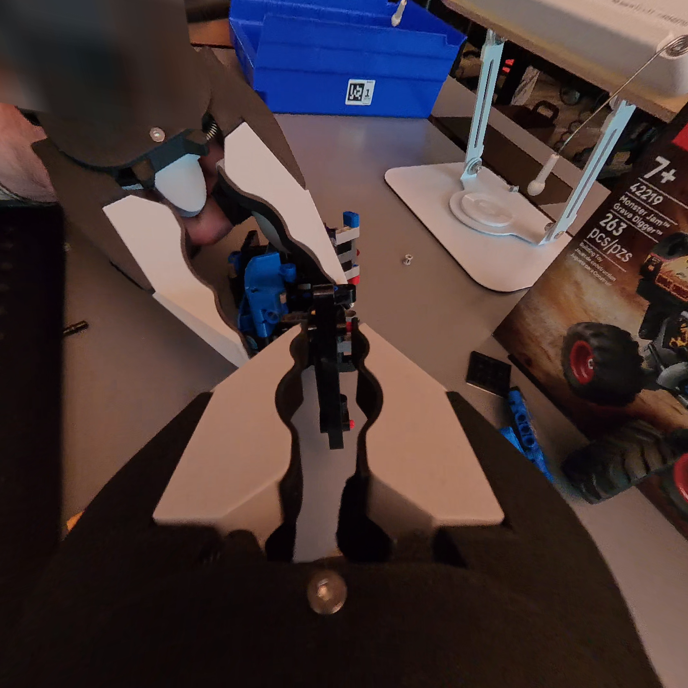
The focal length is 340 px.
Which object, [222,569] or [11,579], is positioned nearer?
[222,569]

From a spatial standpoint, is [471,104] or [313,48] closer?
[313,48]

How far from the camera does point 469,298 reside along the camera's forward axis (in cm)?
31.9

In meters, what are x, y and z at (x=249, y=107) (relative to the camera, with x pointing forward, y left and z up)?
(0.163, 0.045, 0.111)

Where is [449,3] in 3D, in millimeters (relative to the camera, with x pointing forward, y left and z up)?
(332, -96, 316)

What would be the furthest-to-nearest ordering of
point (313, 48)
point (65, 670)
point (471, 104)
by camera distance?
point (471, 104) > point (313, 48) > point (65, 670)

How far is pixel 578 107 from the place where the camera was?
1654 millimetres

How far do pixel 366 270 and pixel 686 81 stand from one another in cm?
22.4

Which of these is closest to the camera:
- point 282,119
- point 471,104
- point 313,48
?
point 313,48

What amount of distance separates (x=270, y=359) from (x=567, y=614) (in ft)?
0.29

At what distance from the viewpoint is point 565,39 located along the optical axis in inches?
9.97

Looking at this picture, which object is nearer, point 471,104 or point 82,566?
point 82,566

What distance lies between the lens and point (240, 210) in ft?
0.62

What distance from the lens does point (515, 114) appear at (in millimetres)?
2118

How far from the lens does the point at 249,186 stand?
0.16 m

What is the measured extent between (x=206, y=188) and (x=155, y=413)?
13.7cm

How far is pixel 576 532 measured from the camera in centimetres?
6.2

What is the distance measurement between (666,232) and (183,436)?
240 millimetres

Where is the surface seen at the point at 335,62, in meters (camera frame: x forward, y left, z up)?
(0.454, 0.014, 0.365)

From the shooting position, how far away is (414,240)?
0.36 m

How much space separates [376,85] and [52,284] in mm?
487

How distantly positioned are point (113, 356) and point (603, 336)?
0.32 meters

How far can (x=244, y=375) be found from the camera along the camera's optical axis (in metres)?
0.10
